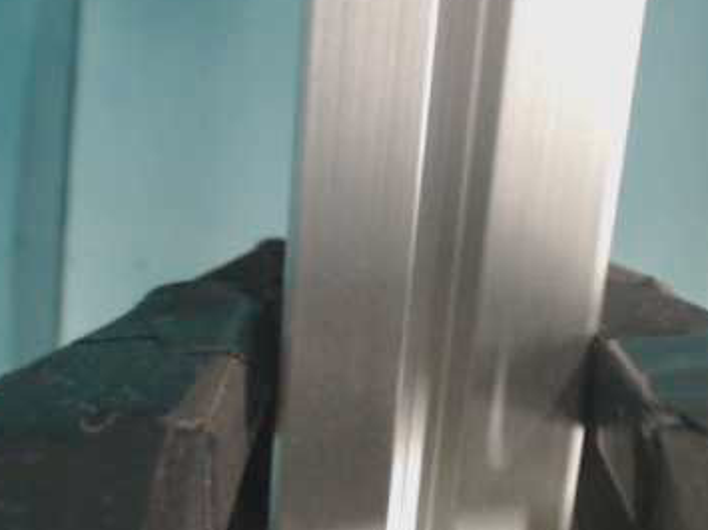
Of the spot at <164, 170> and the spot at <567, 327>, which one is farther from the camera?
The spot at <164, 170>
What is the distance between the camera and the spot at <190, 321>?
0.115 m
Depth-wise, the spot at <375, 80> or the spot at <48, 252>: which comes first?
The spot at <375, 80>
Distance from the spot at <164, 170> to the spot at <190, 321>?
0.244 m
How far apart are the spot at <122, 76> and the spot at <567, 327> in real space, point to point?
0.249 m
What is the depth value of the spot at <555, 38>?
0.110 m
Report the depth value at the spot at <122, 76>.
0.345 m
